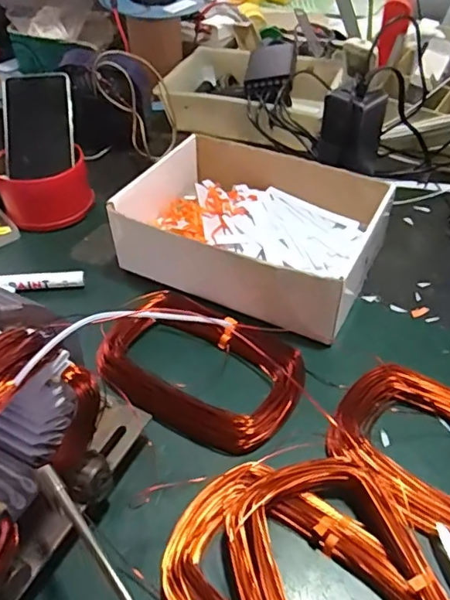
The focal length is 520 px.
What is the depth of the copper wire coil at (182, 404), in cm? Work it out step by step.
Edges: (104, 333), (289, 417)
Actual size ≈ 17.5 cm
Size in the image = √((289 - 104)² + (417 - 333)²) = 203 px
Depth = focal length × actual size / size in the image = 520 × 17.5 / 203 = 44.8 cm
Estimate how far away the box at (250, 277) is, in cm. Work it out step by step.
Edges: (113, 195), (362, 286)
Actual size ≈ 27.7 cm
Size in the image = √((362 - 113)² + (286 - 195)²) = 265 px
Depth = focal length × actual size / size in the image = 520 × 27.7 / 265 = 54.4 cm
